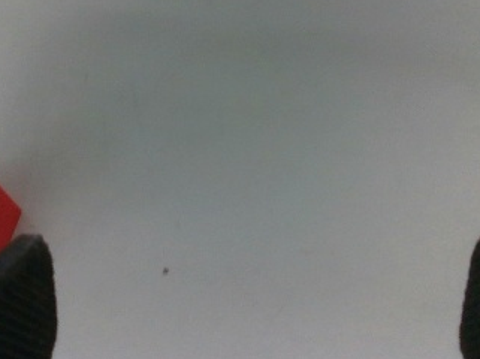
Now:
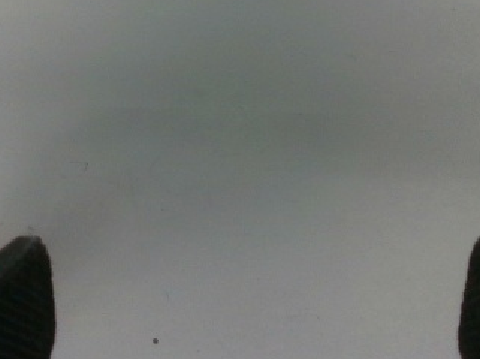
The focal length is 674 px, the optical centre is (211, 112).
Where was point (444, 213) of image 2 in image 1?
[465, 150]
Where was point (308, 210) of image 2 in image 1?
[325, 140]
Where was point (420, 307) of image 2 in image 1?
[437, 248]
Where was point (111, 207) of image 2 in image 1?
[116, 126]
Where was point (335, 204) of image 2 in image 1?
[353, 135]
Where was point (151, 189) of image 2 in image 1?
[159, 108]
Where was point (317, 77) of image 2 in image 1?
out of view
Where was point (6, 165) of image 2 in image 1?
out of view
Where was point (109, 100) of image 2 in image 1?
[110, 5]
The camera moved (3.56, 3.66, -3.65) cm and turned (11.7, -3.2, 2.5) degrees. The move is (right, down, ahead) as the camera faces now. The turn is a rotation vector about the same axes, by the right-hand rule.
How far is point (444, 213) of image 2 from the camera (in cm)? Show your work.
Match in image 1: (465, 150)
Lens distortion: small
With the camera's turn undone = (465, 150) rotated by (-11.7, 3.2, -2.5) degrees = (523, 281)
Parallax in x = 523 - 444 = 79 px
Pixels from centre = 523 - 211 = 312 px
Depth = (focal length * move right - pixels from centre * move ahead) / parallax = (674 * 3.56 - 312 * (-3.65)) / 79 = (2399.44 - (-1138.8)) / 79 = 3538.24 / 79 = 44.8 cm
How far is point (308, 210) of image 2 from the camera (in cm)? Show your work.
Match in image 1: (325, 140)
Lens distortion: small
With the camera's turn undone = (325, 140) rotated by (-11.7, 3.2, -2.5) degrees = (372, 276)
Parallax in y = 276 - 210 = 66 px
Pixels from centre = 276 - 112 = 164 px
Depth = (focal length * move down - pixels from centre * move ahead) / parallax = (674 * 3.66 - 164 * (-3.65)) / 66 = (2466.84 - (-598.6)) / 66 = 3065.44 / 66 = 46.4 cm
